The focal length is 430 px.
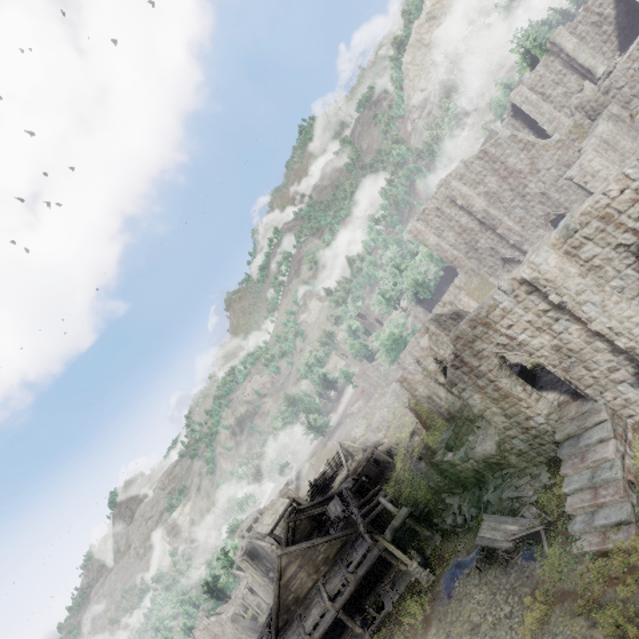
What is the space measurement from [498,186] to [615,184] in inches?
892

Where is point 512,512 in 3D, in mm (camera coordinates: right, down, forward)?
(9206, 9235, 19770)

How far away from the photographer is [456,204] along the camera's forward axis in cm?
3657

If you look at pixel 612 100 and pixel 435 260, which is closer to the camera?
pixel 612 100

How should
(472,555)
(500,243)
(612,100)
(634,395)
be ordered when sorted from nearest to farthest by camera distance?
(634,395), (472,555), (612,100), (500,243)

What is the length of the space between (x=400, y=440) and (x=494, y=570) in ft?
122

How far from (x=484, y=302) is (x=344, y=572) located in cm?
1781

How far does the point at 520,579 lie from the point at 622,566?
4.40 meters

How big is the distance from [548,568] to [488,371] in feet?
25.9

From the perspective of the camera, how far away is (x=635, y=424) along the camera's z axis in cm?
1652

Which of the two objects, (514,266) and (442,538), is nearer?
(442,538)

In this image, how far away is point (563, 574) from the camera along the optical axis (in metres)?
14.5

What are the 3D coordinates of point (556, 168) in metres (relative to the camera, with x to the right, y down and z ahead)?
(16.79, -10.50, 31.49)

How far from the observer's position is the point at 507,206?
113 ft

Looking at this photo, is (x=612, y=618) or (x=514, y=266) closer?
(x=612, y=618)

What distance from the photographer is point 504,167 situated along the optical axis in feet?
109

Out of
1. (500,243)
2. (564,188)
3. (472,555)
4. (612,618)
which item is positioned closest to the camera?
(612,618)

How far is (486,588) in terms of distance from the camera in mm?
17528

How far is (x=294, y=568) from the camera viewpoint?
25902 millimetres

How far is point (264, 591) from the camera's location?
214 ft

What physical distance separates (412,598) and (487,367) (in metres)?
12.5

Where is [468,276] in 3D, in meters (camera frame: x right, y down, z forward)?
(12.95, -3.55, 37.65)

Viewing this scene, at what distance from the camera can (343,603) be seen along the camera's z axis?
23378 millimetres
